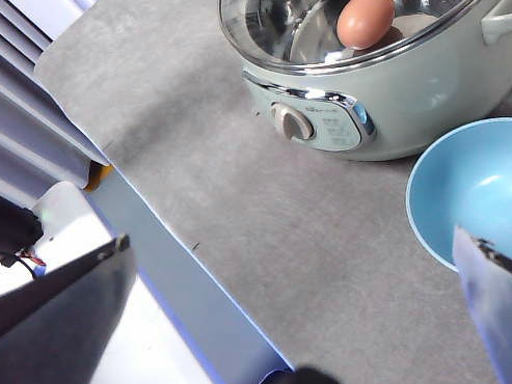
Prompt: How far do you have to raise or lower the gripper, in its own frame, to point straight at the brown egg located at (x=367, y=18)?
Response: Go 39 millimetres up.

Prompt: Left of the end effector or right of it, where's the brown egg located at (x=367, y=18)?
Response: Going by the photo, right.

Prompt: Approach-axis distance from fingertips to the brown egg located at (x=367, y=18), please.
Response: Something like 301 millimetres.

